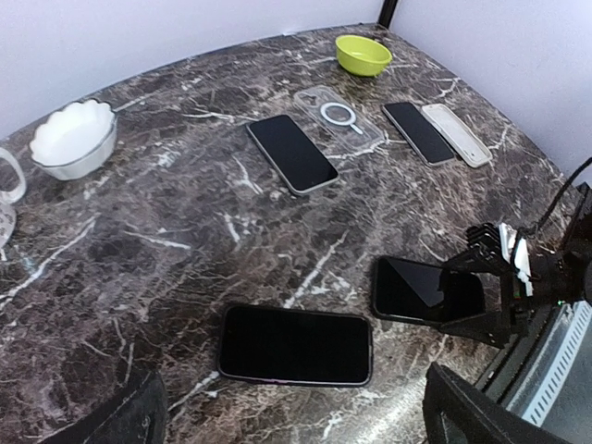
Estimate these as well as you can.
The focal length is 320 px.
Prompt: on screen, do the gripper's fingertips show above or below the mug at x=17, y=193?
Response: below

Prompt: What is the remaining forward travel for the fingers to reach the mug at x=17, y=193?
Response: 23.5 cm

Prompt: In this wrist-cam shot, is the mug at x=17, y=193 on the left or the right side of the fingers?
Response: left

